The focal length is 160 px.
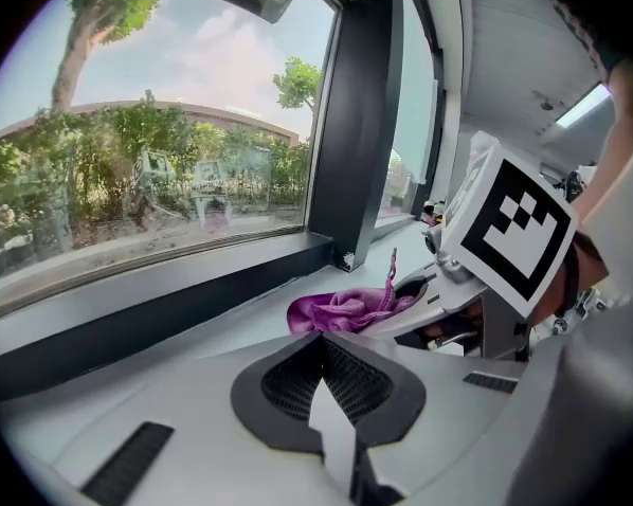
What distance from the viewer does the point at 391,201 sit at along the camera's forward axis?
83.7cm

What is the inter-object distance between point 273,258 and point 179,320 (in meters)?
0.13

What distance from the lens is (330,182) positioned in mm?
280

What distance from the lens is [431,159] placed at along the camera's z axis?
135.5cm

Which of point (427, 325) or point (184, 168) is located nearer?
point (427, 325)

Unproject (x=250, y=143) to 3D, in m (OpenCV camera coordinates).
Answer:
(-0.100, -0.165, 0.204)

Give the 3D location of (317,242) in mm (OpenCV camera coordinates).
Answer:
(1, -18, 278)

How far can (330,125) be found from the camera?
25.0 cm

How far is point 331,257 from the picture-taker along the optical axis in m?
0.32

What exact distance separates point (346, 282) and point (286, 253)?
4.70 inches

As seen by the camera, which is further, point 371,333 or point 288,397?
point 371,333

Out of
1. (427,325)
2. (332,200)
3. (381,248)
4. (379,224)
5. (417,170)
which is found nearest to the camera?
(427,325)

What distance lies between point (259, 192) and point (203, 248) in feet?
0.41

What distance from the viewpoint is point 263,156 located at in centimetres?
22.7

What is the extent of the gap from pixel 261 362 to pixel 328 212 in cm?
27.3

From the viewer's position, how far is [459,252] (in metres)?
0.06

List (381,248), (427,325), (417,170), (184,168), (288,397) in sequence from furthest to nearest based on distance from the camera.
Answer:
(417,170) → (381,248) → (184,168) → (427,325) → (288,397)

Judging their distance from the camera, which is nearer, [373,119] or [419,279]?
[419,279]

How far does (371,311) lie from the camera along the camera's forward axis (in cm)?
14.2

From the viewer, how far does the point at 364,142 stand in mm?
223

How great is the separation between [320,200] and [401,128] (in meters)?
0.72

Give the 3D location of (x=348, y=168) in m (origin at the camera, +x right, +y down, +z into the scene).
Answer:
(0.055, -0.144, 0.252)

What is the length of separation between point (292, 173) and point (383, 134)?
0.17 m
